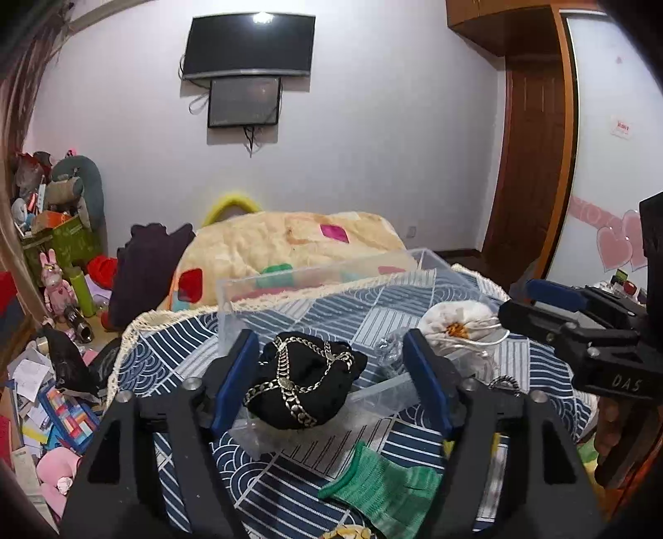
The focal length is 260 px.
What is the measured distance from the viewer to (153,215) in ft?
4.13

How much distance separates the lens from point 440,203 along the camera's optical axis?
74.36 inches

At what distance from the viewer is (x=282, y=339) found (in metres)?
0.17

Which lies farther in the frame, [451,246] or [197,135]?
[451,246]

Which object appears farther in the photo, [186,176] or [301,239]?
[186,176]

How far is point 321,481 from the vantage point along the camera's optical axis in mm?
144

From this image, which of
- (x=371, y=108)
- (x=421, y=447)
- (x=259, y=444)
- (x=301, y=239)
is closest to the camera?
(x=259, y=444)

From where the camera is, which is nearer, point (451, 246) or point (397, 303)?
point (397, 303)

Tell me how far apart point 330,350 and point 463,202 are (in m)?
2.21

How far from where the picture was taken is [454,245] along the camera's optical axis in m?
2.16

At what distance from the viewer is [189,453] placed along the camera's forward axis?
45 millimetres

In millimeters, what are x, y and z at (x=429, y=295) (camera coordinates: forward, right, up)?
(345, 140, -39)

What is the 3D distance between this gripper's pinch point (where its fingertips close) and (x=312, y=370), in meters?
0.03

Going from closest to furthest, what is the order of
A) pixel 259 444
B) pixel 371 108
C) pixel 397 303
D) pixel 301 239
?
pixel 259 444 < pixel 397 303 < pixel 301 239 < pixel 371 108

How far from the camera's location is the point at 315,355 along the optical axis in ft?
0.52

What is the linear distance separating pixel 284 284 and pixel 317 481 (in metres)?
0.20

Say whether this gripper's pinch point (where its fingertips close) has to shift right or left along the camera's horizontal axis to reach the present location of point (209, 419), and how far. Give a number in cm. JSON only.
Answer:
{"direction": "left", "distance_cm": 3.8}

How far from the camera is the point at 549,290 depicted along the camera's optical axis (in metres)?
0.15

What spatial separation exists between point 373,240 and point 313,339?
684 millimetres

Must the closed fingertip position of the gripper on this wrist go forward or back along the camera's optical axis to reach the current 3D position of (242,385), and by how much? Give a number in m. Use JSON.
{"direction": "back", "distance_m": 0.042}

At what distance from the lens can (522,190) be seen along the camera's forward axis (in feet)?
5.29

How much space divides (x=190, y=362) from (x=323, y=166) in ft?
4.75

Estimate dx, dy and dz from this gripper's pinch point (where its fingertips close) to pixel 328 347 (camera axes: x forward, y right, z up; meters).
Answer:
(0.043, -0.002, -0.021)

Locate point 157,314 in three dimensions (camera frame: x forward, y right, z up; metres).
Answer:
(0.291, -0.244, -0.065)

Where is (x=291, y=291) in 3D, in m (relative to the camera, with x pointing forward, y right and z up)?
(0.278, -0.044, -0.026)

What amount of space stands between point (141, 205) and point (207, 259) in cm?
108.5

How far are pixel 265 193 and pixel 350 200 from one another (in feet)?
1.83
